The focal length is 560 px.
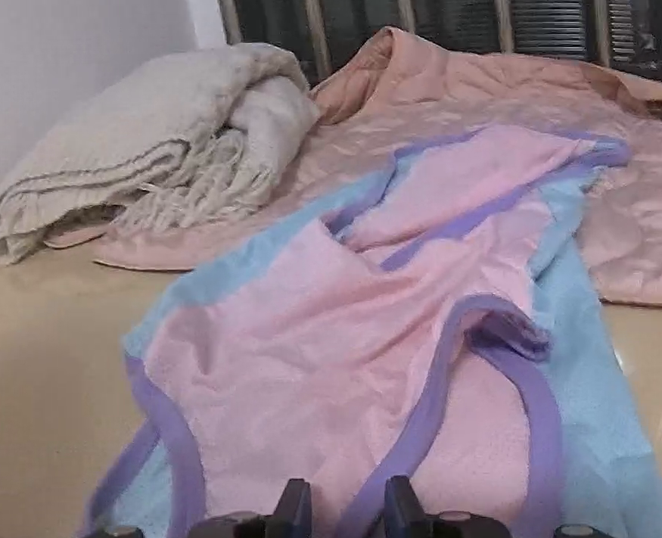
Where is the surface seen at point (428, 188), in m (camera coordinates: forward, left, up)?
(0.396, -0.068, 0.058)

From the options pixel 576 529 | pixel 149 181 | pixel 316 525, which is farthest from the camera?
pixel 149 181

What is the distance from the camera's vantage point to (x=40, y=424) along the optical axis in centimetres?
24.9

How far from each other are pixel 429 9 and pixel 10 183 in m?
0.614

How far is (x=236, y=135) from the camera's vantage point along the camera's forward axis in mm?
482

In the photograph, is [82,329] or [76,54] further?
[76,54]

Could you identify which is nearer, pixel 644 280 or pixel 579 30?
pixel 644 280

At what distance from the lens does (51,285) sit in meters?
0.422

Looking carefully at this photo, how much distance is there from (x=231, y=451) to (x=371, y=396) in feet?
0.188

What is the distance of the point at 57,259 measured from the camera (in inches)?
18.83

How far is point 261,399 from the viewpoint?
22.2 cm

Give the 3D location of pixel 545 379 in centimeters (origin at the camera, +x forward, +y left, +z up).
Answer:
(20.0, -8.1, -4.0)

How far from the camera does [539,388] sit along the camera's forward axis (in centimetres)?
19.7

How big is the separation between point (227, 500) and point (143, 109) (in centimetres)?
43.5

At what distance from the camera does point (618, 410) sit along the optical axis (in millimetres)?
180

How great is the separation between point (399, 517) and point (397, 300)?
16.5 cm

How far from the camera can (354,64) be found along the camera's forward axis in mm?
736

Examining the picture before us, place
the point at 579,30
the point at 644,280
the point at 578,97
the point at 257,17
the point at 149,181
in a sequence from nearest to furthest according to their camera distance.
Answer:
the point at 644,280
the point at 149,181
the point at 578,97
the point at 579,30
the point at 257,17

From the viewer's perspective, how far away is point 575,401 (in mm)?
190

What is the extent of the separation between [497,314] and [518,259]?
0.190 ft

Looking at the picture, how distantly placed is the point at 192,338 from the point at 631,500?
0.201m

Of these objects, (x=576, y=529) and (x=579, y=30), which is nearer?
(x=576, y=529)

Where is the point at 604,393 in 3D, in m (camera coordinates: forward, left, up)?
(0.189, -0.102, -0.044)
